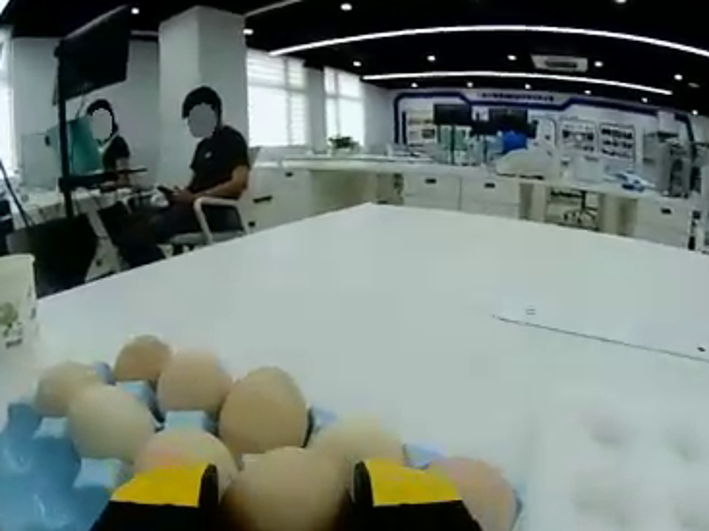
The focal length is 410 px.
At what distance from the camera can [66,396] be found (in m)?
0.153

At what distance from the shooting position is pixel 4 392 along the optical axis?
0.207 meters

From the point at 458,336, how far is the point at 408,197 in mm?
2486

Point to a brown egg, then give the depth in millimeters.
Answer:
(283,528), 81 millimeters

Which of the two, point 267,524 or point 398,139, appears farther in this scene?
point 398,139

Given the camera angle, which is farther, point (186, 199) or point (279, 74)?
point (279, 74)

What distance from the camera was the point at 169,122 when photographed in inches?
160.19

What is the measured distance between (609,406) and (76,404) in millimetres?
316

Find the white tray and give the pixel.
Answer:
[684,503]

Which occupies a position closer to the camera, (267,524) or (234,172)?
(267,524)

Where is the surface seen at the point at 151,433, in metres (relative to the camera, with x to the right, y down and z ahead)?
(-0.084, 0.072, 0.147)

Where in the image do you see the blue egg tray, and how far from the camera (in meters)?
[24,470], 0.123 meters

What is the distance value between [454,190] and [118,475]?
265.0cm

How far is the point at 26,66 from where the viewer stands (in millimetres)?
3058

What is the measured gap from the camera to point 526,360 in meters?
0.300

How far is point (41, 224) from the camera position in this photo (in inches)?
59.20

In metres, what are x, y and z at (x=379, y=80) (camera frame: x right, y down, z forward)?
(0.484, -2.939, 6.037)

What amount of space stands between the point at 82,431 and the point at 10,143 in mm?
4817

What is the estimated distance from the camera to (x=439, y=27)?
180.67 inches

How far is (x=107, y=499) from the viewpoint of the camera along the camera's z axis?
0.112m
